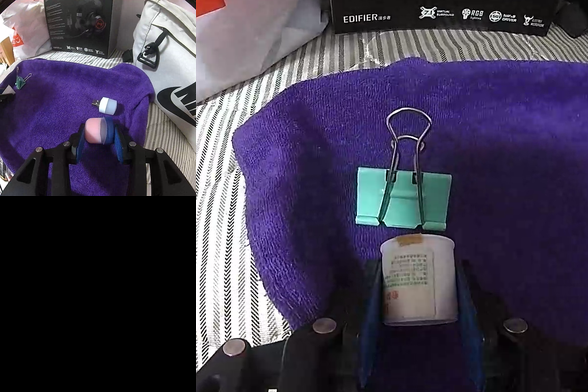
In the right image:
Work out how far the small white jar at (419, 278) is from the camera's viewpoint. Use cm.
10.1
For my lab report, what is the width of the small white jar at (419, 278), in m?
0.026
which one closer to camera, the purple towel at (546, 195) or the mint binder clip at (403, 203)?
mint binder clip
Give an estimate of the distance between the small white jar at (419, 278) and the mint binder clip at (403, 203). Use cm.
4.1
